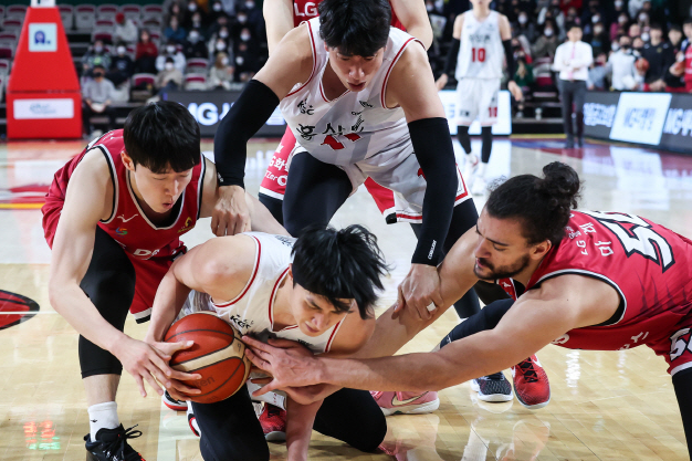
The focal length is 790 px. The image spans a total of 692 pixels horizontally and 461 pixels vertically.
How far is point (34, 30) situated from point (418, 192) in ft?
39.3

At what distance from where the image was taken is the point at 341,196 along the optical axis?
369 cm

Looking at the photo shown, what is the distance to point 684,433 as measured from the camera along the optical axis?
295cm

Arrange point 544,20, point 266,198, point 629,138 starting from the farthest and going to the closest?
point 544,20 > point 629,138 > point 266,198

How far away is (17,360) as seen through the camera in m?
3.86

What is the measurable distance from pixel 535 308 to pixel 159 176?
1.29m

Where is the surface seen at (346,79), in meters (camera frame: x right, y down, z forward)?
(0.00, -0.56, 2.92)

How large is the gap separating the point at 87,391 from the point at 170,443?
432 mm

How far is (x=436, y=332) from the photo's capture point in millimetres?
4479

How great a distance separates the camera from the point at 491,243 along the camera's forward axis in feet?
8.41

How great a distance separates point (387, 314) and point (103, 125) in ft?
45.8

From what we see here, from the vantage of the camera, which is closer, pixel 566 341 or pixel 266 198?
pixel 566 341

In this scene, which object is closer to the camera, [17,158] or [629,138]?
[17,158]

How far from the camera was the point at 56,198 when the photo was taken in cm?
315

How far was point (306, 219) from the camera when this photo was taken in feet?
11.5

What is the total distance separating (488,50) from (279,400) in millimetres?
7368

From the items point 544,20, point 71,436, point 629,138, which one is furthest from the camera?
point 544,20

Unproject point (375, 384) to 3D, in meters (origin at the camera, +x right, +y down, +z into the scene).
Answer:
(0.09, 0.49, 2.53)

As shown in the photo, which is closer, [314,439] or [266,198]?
[314,439]

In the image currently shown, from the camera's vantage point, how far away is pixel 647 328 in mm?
2801

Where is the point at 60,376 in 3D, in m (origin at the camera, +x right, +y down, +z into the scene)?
(-1.33, 0.68, 3.67)

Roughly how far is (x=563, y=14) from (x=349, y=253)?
17959 millimetres

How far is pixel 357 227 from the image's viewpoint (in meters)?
2.47
